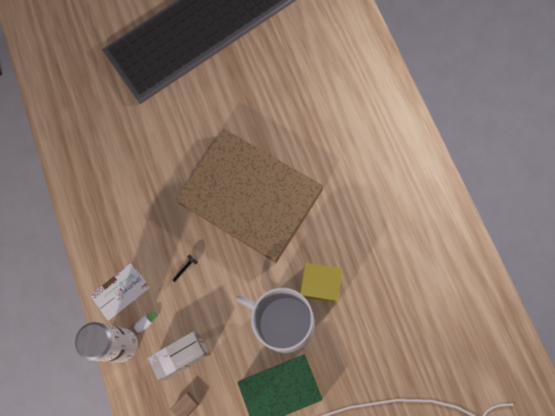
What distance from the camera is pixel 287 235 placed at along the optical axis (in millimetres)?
1007

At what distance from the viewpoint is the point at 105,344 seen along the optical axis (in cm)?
88.0

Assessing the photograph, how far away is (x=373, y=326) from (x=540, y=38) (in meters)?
1.216

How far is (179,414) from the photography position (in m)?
0.956

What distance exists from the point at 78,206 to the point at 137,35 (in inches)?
12.93

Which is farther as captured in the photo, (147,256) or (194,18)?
(194,18)

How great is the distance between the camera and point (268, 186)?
3.381 ft

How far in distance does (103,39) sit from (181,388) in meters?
0.643

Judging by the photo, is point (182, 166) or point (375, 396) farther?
point (182, 166)

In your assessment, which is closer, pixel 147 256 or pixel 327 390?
pixel 327 390

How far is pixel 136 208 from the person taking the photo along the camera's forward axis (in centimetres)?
107.0

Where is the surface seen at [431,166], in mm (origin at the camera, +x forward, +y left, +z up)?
(1047, -256, 69)

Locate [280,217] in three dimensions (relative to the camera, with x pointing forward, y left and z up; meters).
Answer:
(1.016, -0.005, -0.015)

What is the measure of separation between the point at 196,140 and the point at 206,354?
1.200ft

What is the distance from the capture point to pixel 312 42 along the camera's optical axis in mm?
1124

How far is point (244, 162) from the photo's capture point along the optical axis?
41.14 inches

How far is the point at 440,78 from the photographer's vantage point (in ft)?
5.889
